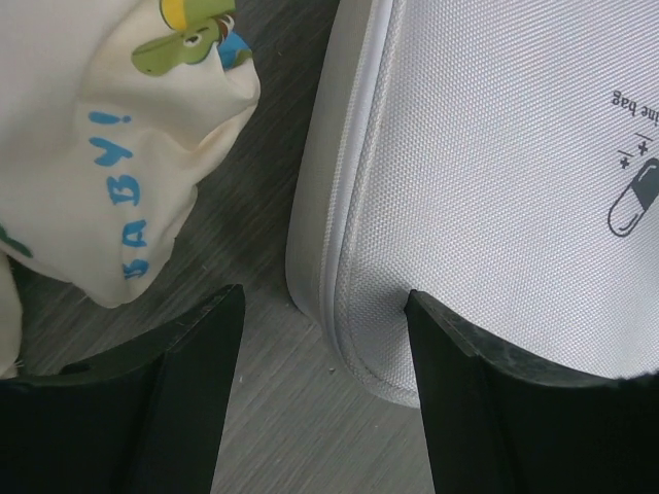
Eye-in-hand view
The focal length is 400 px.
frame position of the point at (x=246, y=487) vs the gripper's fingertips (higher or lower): lower
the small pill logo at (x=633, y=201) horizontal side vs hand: right
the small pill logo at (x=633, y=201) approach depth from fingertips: 1.9 inches
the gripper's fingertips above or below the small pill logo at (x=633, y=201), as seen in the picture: below
